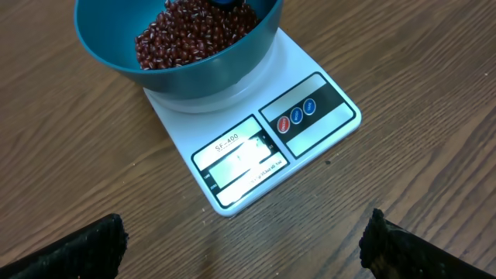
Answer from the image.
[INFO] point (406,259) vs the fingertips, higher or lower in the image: lower
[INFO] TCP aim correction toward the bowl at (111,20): 12.3 cm left / 7.0 cm up
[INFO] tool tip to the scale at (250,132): 13.5 cm
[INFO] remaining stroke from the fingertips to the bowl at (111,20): 17.7 cm
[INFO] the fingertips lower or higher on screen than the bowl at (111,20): lower
